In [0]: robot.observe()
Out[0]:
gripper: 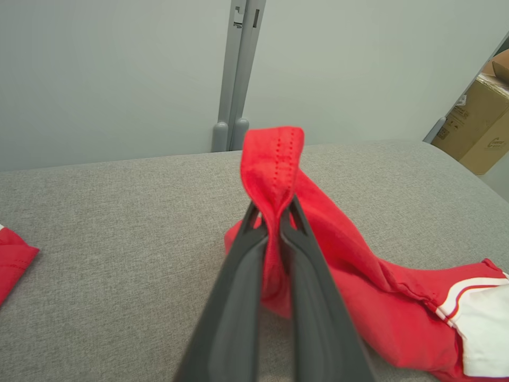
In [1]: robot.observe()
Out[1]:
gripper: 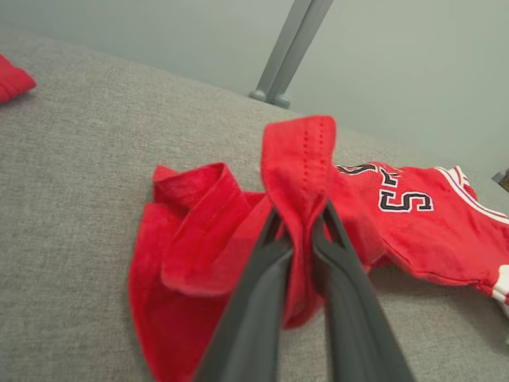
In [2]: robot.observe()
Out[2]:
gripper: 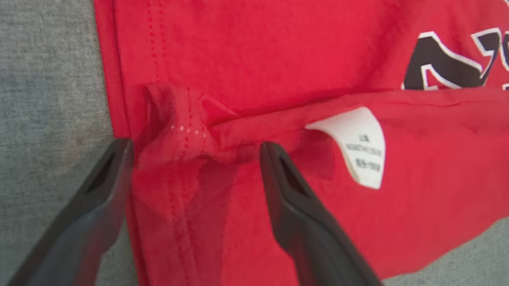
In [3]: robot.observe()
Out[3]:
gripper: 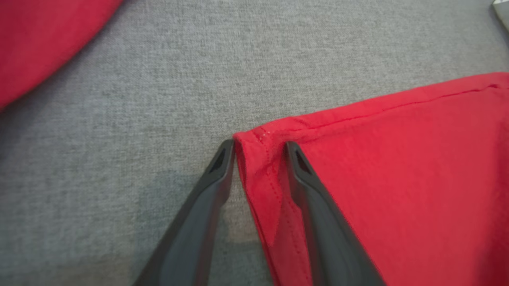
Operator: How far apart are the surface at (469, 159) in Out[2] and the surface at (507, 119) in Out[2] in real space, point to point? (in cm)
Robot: 3.8
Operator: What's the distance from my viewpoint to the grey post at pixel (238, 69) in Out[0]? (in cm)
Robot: 54.6
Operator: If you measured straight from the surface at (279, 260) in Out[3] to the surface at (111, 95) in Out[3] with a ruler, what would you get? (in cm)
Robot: 10.4
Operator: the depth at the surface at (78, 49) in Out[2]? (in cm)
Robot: 9.4
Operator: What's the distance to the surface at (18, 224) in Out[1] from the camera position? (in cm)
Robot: 15.6
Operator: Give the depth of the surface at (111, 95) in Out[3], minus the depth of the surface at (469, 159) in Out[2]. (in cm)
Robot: -12.4
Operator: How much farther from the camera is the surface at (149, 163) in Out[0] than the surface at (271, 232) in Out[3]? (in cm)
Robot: 24.1
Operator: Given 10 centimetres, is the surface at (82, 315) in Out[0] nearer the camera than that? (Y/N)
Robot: N
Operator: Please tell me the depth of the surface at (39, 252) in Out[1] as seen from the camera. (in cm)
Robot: 15.1
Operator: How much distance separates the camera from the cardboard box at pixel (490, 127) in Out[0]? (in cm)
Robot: 84.1
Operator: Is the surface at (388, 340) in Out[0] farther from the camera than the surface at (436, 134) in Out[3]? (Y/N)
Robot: Y
